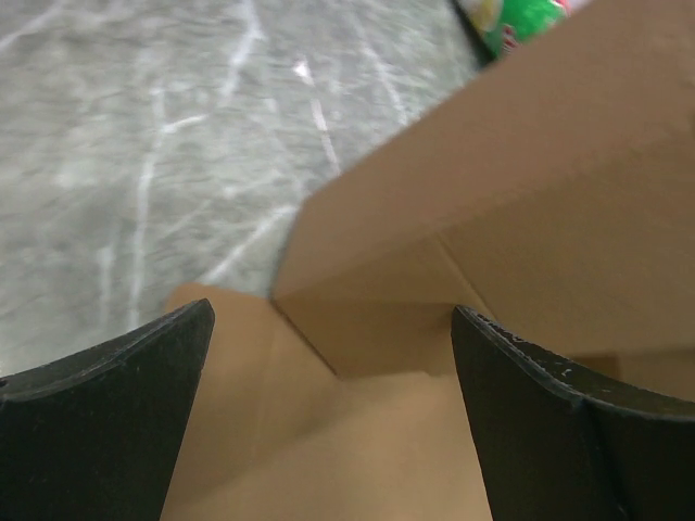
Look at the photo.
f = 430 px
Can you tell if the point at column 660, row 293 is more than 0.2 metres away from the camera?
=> no
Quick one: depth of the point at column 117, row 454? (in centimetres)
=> Estimated at 9.1 centimetres.
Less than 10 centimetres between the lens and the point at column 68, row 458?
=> yes
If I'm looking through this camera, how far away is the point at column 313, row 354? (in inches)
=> Somewhere near 9.1 inches.
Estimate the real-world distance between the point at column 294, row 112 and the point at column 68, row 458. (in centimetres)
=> The distance is about 24.6 centimetres.
